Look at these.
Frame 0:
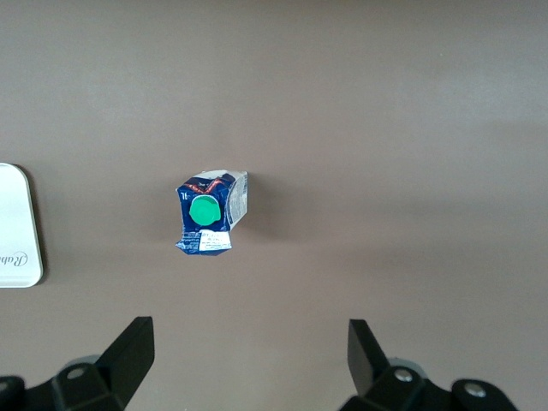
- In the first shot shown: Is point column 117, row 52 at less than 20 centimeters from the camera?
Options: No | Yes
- No
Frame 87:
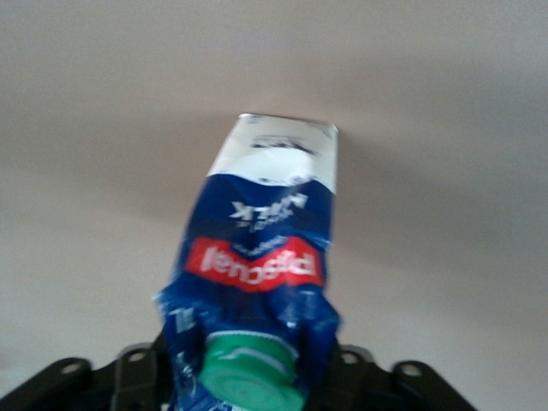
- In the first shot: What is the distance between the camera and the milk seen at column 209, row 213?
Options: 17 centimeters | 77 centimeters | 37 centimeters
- 37 centimeters
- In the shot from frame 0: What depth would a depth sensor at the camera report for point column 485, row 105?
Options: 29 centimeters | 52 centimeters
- 52 centimeters
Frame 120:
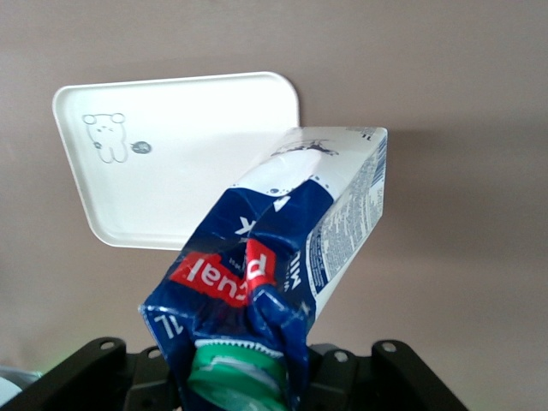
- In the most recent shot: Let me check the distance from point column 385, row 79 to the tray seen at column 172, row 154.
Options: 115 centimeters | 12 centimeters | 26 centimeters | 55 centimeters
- 26 centimeters
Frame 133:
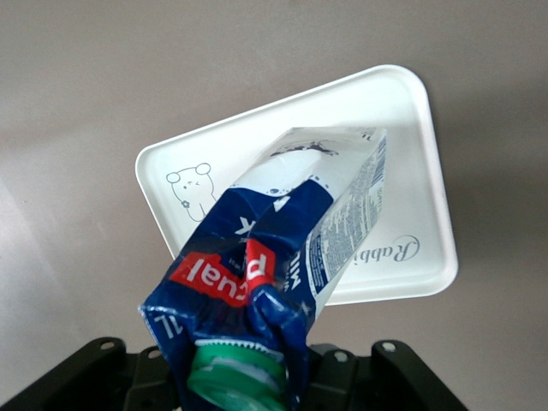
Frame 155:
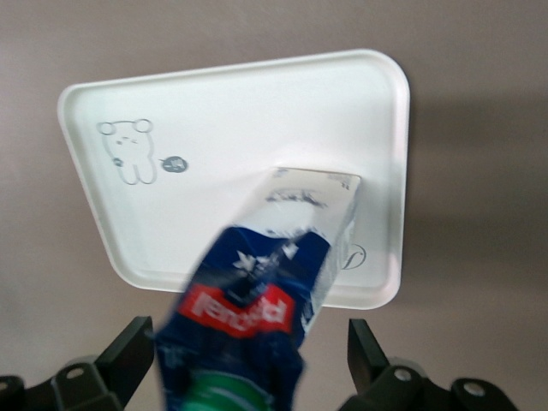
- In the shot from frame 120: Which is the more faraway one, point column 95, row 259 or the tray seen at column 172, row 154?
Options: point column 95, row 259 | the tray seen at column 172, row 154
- point column 95, row 259
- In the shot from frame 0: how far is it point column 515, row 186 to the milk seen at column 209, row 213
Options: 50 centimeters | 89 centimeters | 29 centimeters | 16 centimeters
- 50 centimeters
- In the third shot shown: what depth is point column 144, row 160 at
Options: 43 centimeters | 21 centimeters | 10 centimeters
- 43 centimeters
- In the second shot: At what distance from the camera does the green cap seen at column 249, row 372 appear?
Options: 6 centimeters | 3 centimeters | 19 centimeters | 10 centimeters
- 10 centimeters
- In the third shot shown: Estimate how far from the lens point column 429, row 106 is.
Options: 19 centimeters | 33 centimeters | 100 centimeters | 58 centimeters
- 33 centimeters
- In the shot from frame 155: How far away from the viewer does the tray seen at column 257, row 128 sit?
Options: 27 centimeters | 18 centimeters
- 27 centimeters
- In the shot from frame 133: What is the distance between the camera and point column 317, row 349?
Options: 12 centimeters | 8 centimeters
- 12 centimeters
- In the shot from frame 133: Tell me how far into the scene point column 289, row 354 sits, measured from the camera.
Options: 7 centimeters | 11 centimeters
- 11 centimeters
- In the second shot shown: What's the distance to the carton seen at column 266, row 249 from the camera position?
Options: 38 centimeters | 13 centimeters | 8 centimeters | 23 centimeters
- 13 centimeters
